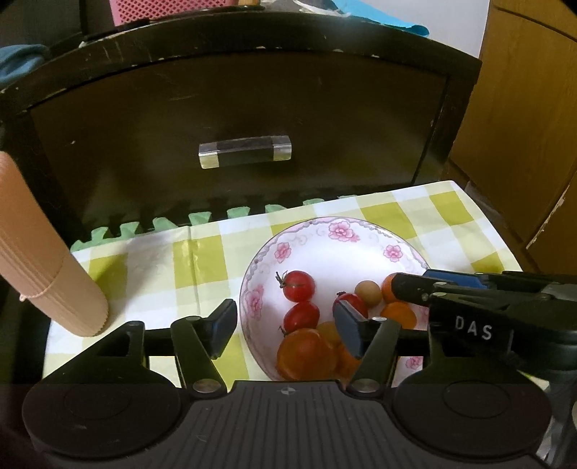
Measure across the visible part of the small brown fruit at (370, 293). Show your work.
Real size ≈ 2.6 cm
Edge pixels: (360, 281), (379, 303)
Apparent size = √((379 - 360)² + (303 - 281)²) = 29 px
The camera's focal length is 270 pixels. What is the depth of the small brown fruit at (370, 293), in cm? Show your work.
Distance = focal length · real size / apparent size = 270 · 2.6 / 29 = 24.2 cm
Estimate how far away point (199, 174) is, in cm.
27.0
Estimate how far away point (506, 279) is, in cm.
14.2
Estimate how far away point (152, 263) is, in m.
0.262
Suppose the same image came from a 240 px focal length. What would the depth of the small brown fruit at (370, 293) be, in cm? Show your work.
Distance = focal length · real size / apparent size = 240 · 2.6 / 29 = 21.5 cm
